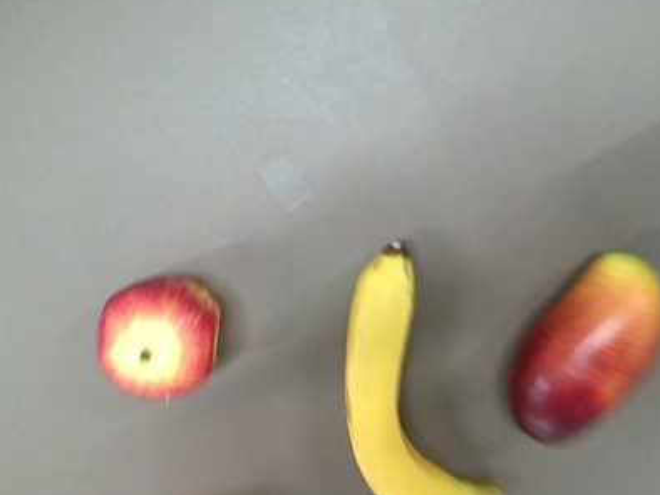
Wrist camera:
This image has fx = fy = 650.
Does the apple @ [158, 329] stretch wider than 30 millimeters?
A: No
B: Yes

B

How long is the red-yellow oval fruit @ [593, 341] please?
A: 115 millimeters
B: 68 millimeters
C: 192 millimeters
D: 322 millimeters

A

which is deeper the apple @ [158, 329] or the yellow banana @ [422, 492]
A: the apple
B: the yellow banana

B

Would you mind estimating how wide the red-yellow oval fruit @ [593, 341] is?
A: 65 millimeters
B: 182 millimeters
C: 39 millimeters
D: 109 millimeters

A

